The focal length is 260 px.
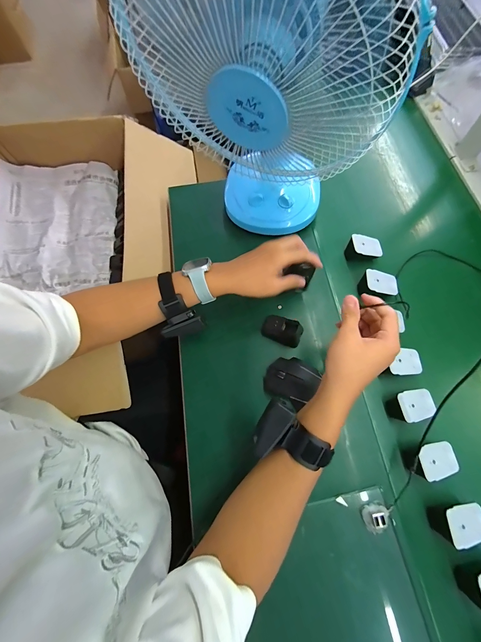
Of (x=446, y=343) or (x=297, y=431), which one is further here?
(x=446, y=343)

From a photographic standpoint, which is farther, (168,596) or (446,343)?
(446,343)

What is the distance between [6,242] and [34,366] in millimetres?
569

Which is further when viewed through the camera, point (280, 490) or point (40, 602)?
point (280, 490)

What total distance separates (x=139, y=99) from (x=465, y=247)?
5.638 ft

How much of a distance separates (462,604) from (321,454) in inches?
12.10

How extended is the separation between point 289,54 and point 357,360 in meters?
0.366

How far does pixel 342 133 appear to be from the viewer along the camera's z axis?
1.223 ft

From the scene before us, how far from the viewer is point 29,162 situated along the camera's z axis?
0.751m

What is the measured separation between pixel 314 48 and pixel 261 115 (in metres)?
0.104

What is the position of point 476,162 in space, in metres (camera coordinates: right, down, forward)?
(0.576, -0.385, 0.576)

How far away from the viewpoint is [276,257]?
1.302 ft

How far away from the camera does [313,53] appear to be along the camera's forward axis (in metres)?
0.301

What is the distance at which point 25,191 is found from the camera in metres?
0.739

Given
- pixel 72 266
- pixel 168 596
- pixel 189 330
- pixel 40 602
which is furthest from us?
pixel 72 266

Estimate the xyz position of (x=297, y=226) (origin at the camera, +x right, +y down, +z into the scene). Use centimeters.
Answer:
(11.9, -19.2, 51.7)

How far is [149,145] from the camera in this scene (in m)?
0.626

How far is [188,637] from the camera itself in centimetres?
21.8

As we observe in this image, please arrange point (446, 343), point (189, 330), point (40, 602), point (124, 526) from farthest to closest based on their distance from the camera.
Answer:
1. point (446, 343)
2. point (189, 330)
3. point (124, 526)
4. point (40, 602)

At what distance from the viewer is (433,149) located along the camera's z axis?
67.2cm

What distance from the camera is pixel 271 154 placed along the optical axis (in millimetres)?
442

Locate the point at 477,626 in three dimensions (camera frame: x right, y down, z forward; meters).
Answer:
(0.313, 0.401, 0.315)

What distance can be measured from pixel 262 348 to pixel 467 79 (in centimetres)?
97.0
